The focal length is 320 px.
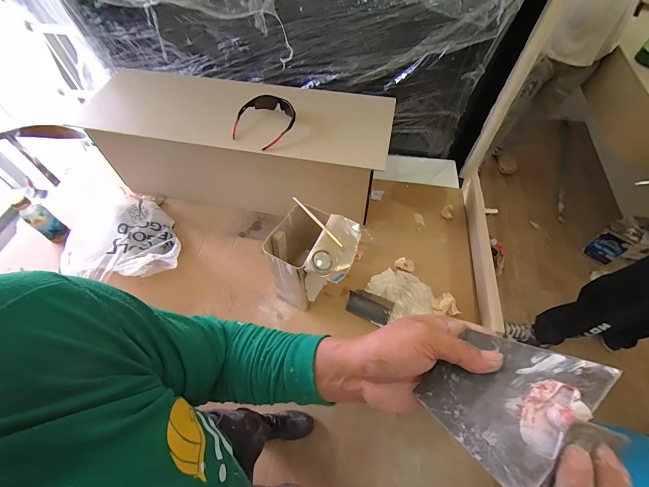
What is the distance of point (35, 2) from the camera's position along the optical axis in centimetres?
121.7

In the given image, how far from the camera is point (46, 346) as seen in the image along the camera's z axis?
0.179 meters

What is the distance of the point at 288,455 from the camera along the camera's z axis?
1350 millimetres

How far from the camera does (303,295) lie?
787 mm

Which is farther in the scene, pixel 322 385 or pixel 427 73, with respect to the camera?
pixel 427 73

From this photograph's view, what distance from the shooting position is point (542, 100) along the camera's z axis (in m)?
1.931

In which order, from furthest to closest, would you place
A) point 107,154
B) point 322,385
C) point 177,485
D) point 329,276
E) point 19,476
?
point 107,154, point 329,276, point 322,385, point 177,485, point 19,476

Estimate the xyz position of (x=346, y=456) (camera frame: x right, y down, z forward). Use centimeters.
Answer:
(9.3, 90.9, 134.9)

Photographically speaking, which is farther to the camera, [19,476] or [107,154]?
[107,154]

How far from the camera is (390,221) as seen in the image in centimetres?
104.6

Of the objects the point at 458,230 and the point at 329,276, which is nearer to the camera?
the point at 329,276

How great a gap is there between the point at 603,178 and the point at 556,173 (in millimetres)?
304

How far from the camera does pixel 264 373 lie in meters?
0.350

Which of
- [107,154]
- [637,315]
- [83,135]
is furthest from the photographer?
[83,135]

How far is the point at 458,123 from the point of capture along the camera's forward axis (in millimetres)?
1065

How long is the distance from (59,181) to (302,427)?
1675 mm

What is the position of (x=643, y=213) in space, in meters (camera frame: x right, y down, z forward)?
(1.840, -0.172, 1.820)

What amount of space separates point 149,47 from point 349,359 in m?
1.250

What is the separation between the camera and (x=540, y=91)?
1.901 metres

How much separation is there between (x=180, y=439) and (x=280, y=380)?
12.1cm

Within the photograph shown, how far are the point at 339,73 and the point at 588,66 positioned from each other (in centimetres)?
147.5

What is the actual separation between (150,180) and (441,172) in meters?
1.026

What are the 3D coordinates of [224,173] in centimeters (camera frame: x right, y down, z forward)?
(-30.0, -20.9, 94.7)
